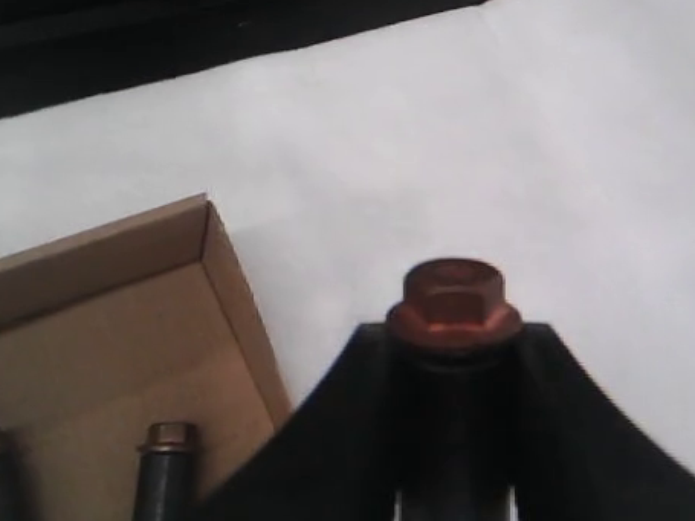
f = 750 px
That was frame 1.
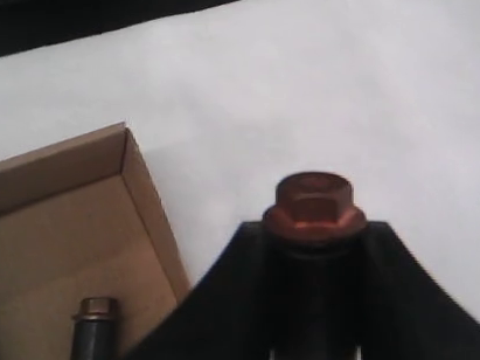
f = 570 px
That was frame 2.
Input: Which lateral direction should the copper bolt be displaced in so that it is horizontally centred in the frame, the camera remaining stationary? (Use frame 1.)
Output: left
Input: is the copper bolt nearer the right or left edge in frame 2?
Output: right
